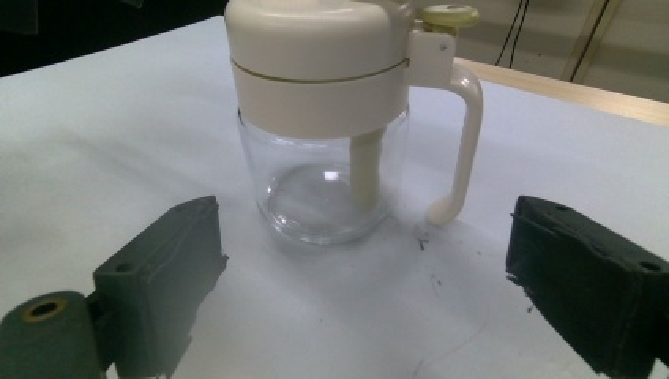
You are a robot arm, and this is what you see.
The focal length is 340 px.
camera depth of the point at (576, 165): 9.2 in
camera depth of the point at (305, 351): 5.6 in
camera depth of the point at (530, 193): 8.3 in
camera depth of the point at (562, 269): 3.0 in
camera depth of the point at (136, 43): 17.6 in
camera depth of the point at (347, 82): 4.9 in
